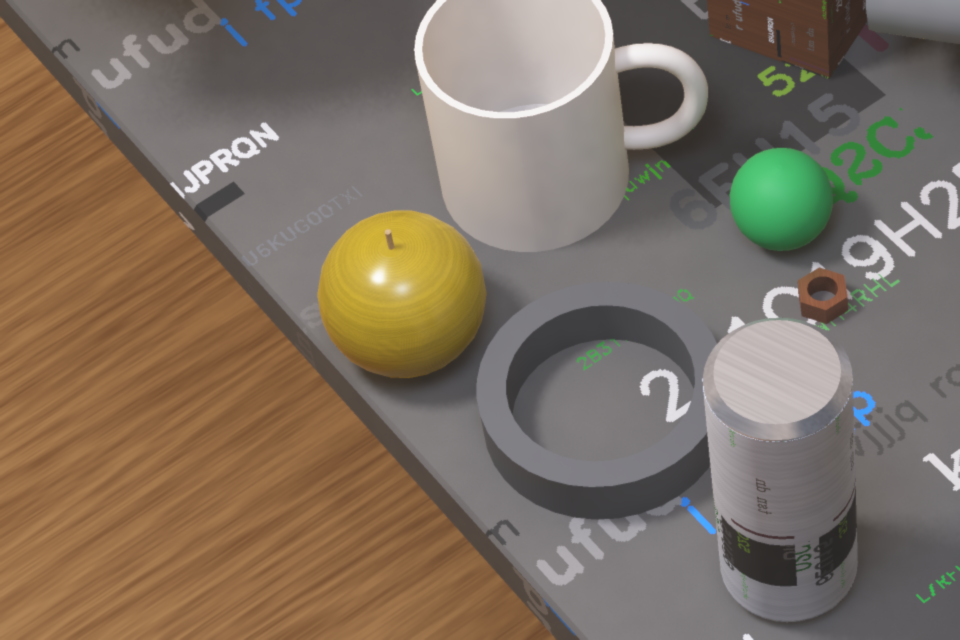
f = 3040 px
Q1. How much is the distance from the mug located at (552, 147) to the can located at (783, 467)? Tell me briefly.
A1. ~0.22 m

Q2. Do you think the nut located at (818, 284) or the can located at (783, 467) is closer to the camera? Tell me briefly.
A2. Should be the can.

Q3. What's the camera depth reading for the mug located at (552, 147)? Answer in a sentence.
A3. The camera is 1.23 m from the mug located at (552, 147).

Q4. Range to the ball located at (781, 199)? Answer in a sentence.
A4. It's about 1.24 m away.

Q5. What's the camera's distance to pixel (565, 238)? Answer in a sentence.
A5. I'd say 1.28 m.

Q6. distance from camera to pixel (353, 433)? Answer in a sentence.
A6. It's about 2.37 m away.

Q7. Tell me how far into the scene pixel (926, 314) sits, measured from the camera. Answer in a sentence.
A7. It's 1.25 m away.

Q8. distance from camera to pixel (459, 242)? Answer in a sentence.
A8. The depth is 1.23 m.

